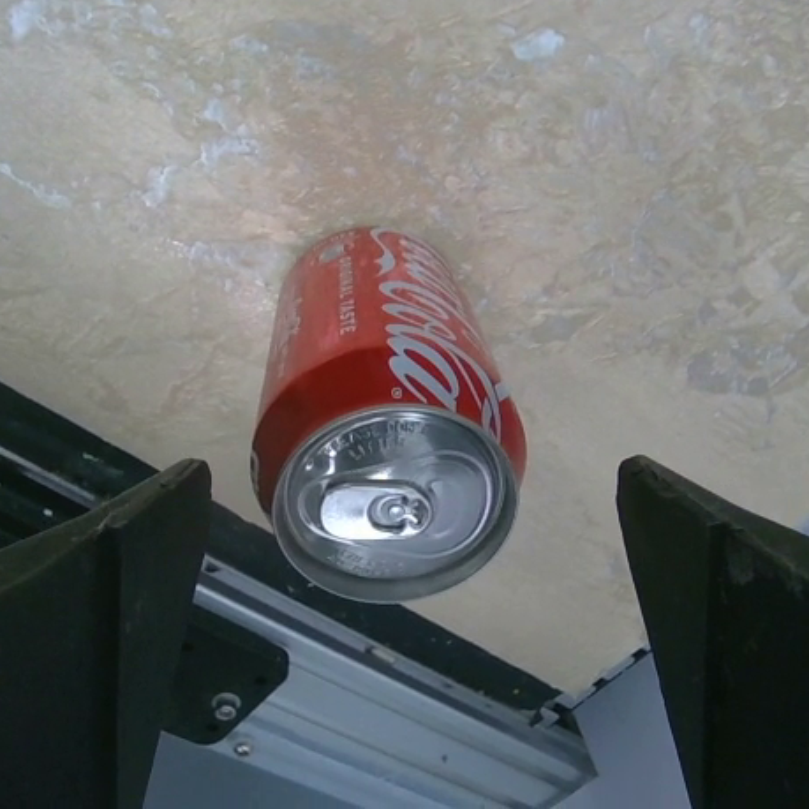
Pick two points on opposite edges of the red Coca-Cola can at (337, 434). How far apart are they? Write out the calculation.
Actual span: about 5.9 cm
Opposite edges: (252, 473), (494, 365)
Span in pixels = sqrt((494 - 252)^2 + (473 - 365)^2) = 265 px
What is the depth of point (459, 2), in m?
0.205
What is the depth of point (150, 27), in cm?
19.9
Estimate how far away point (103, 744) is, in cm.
9.7
